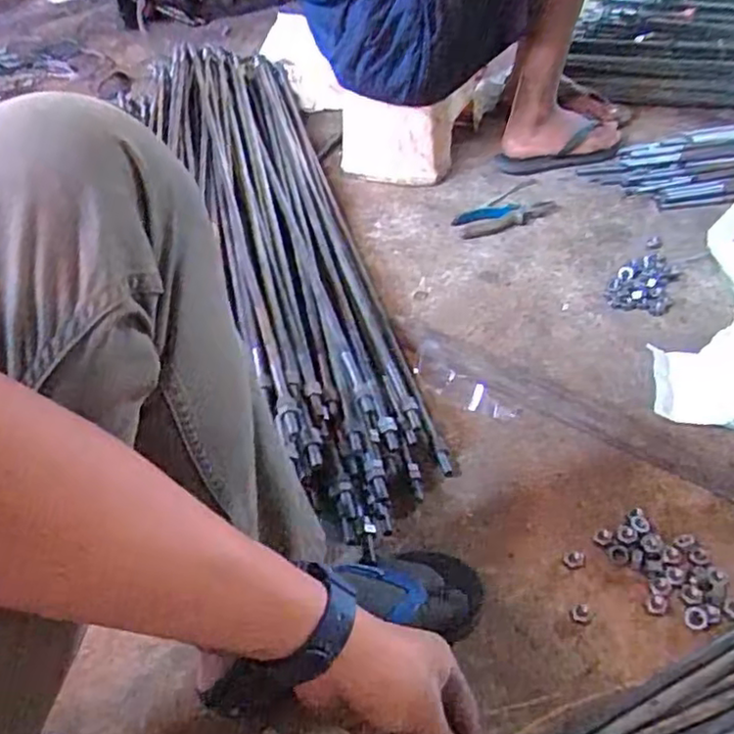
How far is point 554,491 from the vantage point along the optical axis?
72.2cm

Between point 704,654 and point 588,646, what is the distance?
96 mm

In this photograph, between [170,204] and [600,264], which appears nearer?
[170,204]

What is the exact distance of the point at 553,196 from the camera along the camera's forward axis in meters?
1.146

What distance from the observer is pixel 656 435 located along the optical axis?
0.761 meters

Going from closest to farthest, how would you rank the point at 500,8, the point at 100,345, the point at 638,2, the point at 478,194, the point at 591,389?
1. the point at 100,345
2. the point at 591,389
3. the point at 500,8
4. the point at 478,194
5. the point at 638,2

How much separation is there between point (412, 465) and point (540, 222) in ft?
1.792

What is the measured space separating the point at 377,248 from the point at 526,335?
299mm

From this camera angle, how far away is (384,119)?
1.505 meters

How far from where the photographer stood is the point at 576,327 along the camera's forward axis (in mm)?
910

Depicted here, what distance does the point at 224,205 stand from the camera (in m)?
1.006

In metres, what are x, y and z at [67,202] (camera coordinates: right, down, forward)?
(-0.140, -0.077, 0.309)

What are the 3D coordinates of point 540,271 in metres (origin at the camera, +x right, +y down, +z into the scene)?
(0.262, -0.144, 1.004)

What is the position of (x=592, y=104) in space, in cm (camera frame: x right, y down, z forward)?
(44.8, -52.2, 131.9)

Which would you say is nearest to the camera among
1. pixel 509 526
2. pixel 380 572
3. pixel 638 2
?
pixel 380 572

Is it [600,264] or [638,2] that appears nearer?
[600,264]

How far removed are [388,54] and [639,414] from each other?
0.635 metres

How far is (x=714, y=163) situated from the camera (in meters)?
1.132

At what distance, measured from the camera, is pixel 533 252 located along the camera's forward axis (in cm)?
103.5

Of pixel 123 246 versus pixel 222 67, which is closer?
pixel 123 246

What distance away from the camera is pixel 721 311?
91.8 cm

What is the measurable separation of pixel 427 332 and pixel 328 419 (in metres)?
0.246

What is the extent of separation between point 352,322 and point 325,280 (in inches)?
4.02
